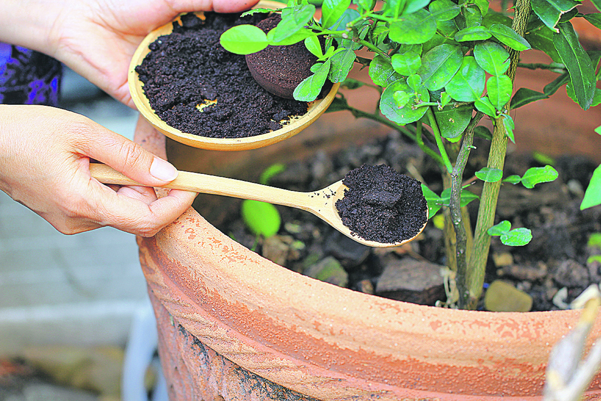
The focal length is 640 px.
The actual distance between the rock in soil seen at (411, 281) and the wooden spoon seen at (255, 191) is close to 5 in.
The estimated length of the wooden spoon seen at (255, 191) is 8 in.
The rock in soil seen at (411, 281) has a depth from the camera of 17 in.
The camera is separated from the wooden bowl seen at (217, 142) by 15 in.
The real-world width of the wooden bowl seen at (217, 142) is close to 5 in.
The wooden spoon seen at (255, 191) lies at roughly 15 in from the camera.
